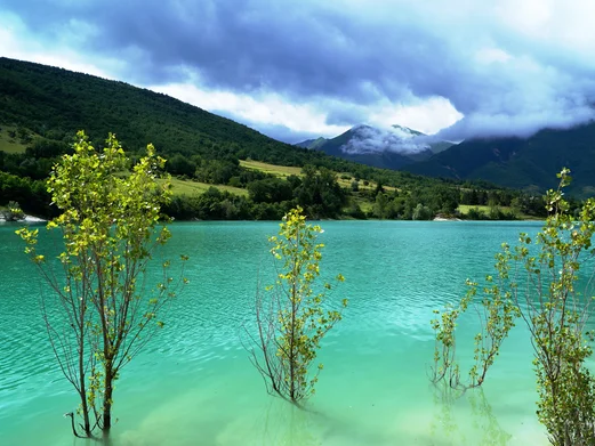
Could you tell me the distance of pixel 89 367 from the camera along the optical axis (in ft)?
56.3

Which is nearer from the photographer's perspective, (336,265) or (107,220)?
(107,220)

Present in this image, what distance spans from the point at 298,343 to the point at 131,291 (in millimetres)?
4876

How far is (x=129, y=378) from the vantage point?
16110 millimetres

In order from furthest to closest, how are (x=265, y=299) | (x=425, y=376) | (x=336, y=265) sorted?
(x=336, y=265), (x=265, y=299), (x=425, y=376)

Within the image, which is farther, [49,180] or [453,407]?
[453,407]

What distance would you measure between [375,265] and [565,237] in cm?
3959

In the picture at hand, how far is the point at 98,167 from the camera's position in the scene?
388 inches

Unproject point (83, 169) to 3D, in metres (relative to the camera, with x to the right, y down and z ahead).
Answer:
(-4.76, -1.20, 9.67)

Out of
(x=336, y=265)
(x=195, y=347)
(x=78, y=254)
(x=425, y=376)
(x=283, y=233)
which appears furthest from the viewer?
(x=336, y=265)

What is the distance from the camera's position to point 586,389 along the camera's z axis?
26.5 feet

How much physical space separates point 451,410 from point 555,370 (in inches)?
174

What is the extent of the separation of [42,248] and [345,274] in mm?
44140

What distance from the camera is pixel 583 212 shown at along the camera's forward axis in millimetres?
8212

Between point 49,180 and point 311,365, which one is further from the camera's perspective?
point 311,365

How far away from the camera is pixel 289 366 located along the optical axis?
45.0 feet

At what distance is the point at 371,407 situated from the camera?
43.8 feet

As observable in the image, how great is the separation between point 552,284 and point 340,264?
4048 cm

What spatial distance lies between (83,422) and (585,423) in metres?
12.6

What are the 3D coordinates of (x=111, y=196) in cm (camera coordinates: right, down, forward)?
(-423, -59, 982)

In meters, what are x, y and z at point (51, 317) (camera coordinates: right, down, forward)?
(-14.01, 5.43, 24.82)

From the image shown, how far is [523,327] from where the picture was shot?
2271 centimetres

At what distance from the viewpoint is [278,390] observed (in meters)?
13.8
